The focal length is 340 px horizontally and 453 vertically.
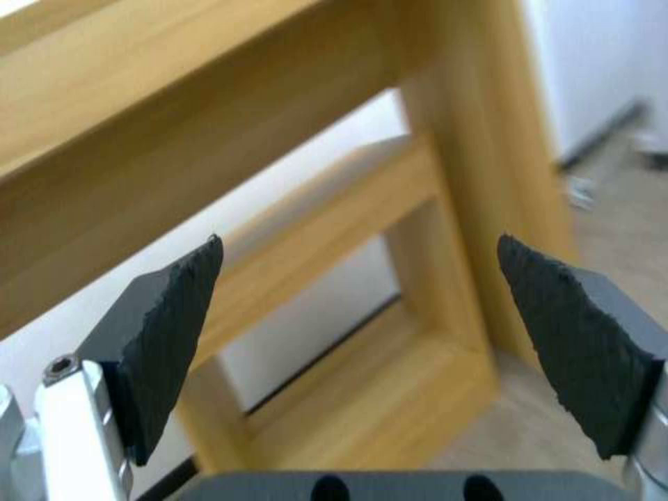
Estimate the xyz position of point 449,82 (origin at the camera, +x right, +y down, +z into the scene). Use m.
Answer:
(0.207, -0.224, 0.604)

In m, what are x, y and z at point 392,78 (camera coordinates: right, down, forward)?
(0.130, -0.284, 0.751)

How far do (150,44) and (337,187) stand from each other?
1.126 ft

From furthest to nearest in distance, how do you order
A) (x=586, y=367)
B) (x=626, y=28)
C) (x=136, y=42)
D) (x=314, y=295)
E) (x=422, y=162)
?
(x=626, y=28) > (x=314, y=295) > (x=422, y=162) > (x=136, y=42) > (x=586, y=367)

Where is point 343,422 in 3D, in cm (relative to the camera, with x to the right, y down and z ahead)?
(2.0, 30.3, 78.1)

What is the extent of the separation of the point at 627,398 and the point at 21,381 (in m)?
1.294

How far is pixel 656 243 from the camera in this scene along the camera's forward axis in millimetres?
874

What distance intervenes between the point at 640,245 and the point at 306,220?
93.1 cm

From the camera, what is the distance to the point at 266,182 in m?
1.030

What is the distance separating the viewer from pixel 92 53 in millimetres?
317

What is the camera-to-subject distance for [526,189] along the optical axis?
544 mm

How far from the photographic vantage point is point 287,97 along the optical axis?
0.705 m

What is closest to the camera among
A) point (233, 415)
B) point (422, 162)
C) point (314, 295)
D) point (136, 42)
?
point (136, 42)

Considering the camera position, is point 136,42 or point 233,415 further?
point 233,415

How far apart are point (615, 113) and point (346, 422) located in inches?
61.37

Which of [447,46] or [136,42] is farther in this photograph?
[447,46]

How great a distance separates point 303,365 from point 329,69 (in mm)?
738

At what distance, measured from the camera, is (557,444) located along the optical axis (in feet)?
2.018

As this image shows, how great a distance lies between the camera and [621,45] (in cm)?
141.0

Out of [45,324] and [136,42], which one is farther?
[45,324]

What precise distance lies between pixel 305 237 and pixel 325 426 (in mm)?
400

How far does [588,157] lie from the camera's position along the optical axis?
1.431 meters

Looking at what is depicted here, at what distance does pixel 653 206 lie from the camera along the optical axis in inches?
39.16
